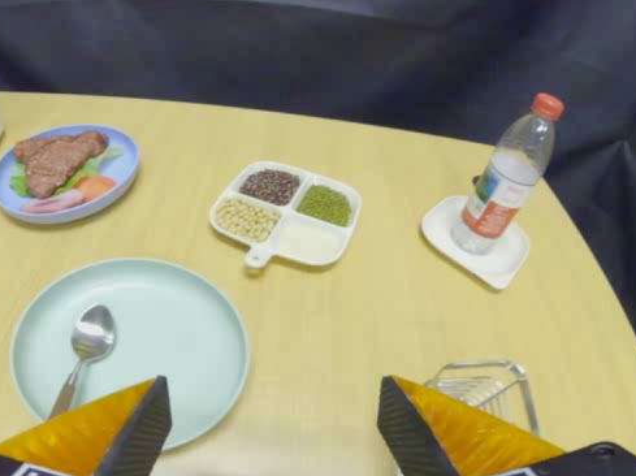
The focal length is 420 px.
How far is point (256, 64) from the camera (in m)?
0.789
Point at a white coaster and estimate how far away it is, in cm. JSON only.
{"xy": [475, 250], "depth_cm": 48.2}
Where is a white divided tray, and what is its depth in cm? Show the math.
Position in the image: (301, 242)
Edge pixels: (216, 199), (349, 242)
Span in the image = sqrt((349 - 216)^2 + (242 - 199)^2) = 140 px
Actual span ≈ 16.6 cm
Depth = focal length * actual span / span in the image = 420 * 16.6 / 140 = 49.8 cm
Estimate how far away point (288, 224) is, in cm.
48.4
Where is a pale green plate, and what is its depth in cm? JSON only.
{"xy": [176, 328], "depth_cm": 35.8}
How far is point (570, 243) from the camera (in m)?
0.519
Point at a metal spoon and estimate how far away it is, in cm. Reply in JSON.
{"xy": [83, 351], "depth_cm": 31.1}
